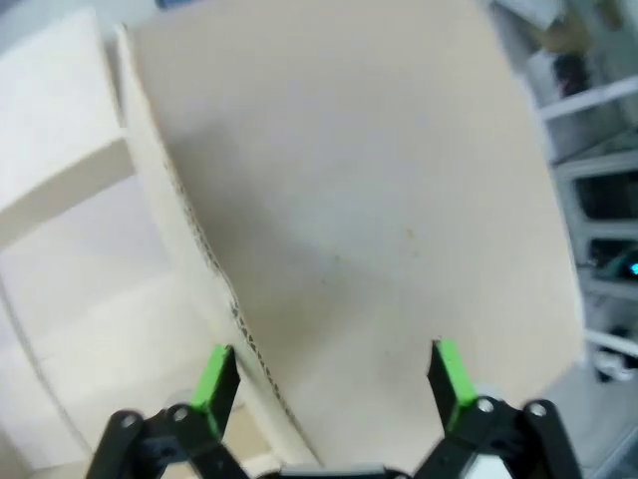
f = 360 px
> Point (134, 294) is how far from the camera (mm)? Just the number.
303
> Which one is deeper in the image, point (61, 315) or point (508, 28)?
point (508, 28)
> What's the camera depth reading for point (576, 379) (mm)? Just the number.
1400
